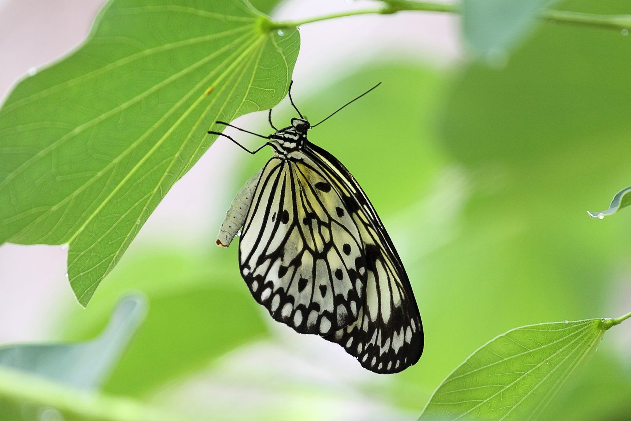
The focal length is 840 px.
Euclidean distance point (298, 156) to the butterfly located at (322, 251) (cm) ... 2.7
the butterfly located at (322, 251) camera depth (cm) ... 23.0
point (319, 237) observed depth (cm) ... 22.8
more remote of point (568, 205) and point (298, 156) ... point (568, 205)
